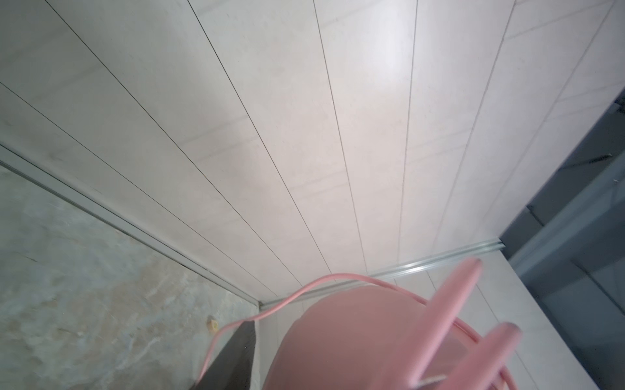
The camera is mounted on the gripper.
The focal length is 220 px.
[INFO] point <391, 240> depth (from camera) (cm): 71
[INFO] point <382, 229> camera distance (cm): 65
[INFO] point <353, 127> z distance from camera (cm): 38
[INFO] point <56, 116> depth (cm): 30
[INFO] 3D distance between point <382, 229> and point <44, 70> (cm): 70
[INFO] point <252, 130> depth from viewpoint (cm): 36
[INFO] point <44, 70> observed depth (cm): 26
